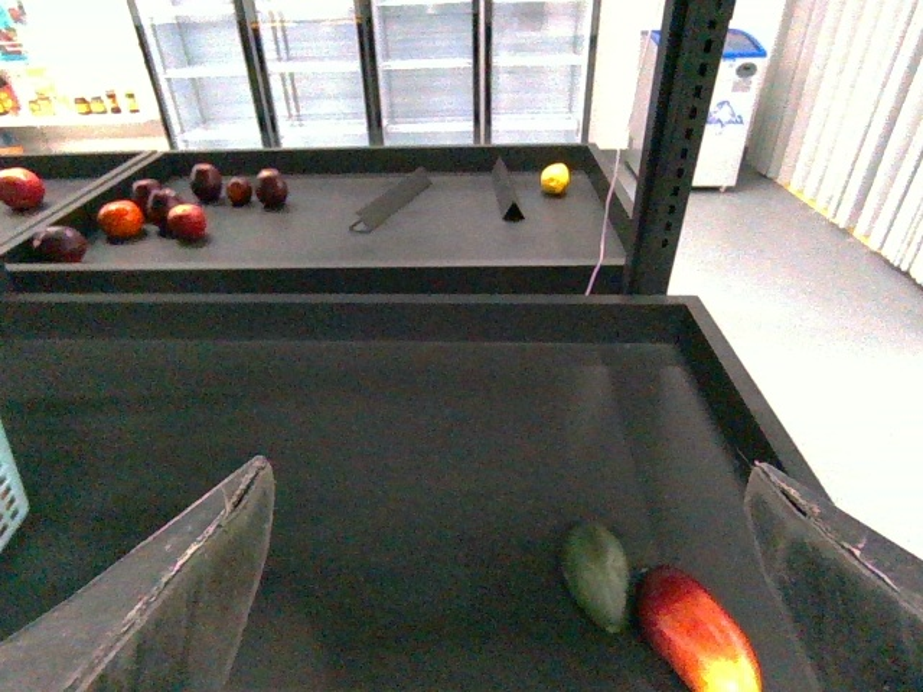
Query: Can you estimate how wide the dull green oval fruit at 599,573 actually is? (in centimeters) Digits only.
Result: 5.5
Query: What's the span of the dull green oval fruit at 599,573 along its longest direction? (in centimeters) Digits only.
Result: 9.0
